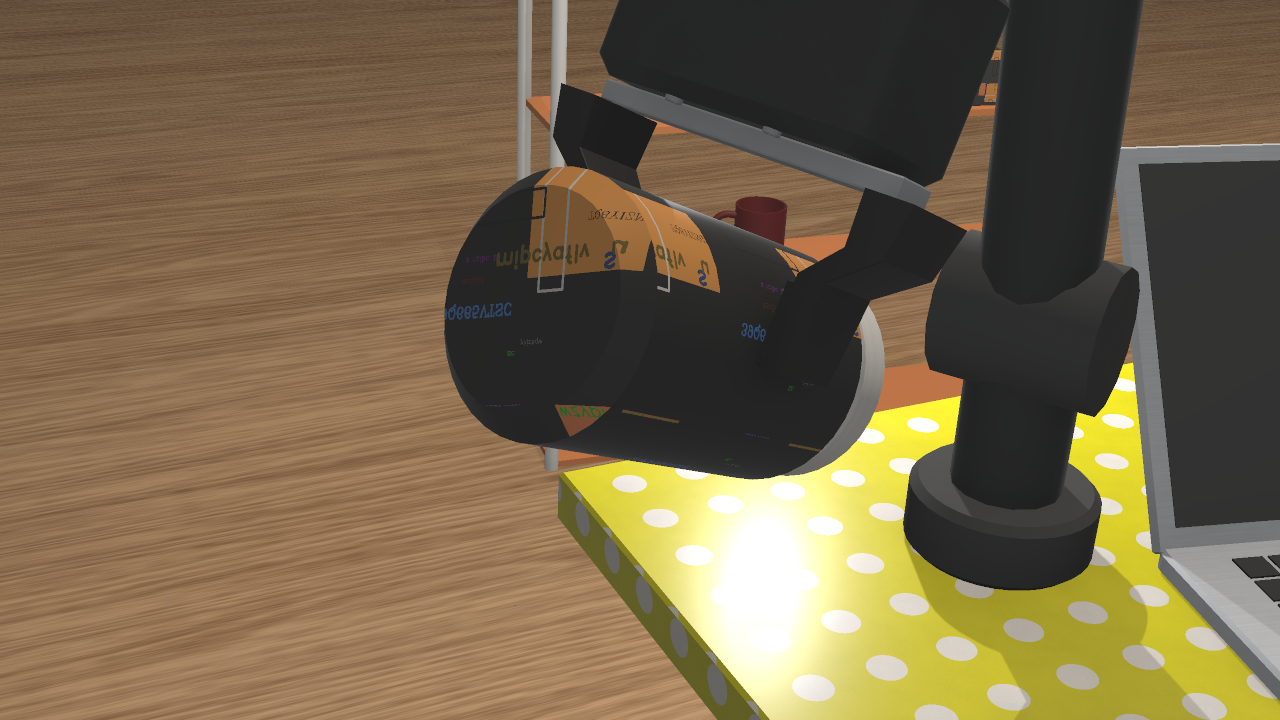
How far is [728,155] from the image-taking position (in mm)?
3349

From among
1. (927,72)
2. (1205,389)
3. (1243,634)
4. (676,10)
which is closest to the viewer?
(927,72)

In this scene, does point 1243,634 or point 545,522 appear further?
point 545,522

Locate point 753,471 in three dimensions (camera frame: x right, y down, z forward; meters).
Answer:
(0.031, 0.031, 0.420)

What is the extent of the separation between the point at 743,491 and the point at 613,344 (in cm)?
45.1

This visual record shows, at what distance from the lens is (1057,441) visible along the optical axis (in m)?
0.70

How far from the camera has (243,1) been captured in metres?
4.53

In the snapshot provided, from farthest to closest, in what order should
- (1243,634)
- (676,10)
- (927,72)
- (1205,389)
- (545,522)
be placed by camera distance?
(545,522) → (1205,389) → (1243,634) → (676,10) → (927,72)

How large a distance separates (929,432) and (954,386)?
1489 millimetres

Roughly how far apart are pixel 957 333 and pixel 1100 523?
0.16 metres

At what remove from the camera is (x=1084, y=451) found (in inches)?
33.14

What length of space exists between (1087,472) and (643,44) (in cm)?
50.4

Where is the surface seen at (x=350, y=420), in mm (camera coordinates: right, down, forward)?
(-411, 86, 2149)

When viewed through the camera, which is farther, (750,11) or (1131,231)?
(1131,231)

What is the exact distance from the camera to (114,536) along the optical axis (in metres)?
1.85

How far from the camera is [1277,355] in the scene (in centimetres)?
75.1

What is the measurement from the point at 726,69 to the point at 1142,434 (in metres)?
0.43

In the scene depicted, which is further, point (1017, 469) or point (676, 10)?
point (1017, 469)

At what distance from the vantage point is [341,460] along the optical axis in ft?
6.71

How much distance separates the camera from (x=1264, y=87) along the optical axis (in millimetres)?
4096

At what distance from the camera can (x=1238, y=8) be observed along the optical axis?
5.05 meters

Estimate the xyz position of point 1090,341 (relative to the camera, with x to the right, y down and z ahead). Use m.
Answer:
(0.194, -0.008, 0.652)

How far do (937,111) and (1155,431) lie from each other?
1.346ft
